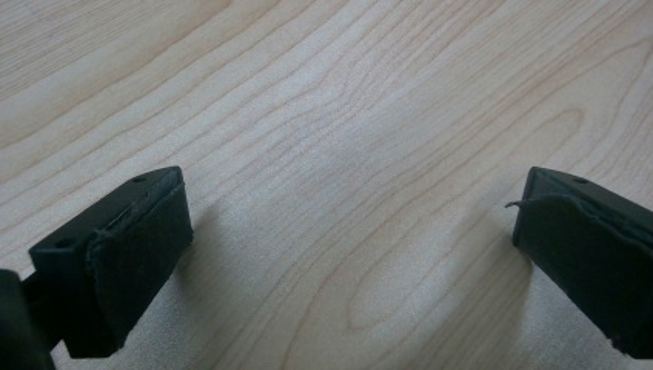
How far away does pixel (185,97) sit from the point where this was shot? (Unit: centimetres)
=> 13.0
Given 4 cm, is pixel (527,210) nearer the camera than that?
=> No.
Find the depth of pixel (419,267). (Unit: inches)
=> 4.5
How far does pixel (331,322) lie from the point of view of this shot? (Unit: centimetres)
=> 10.8
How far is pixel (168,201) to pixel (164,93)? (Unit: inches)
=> 2.7
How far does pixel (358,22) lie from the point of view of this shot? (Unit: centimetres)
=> 14.2
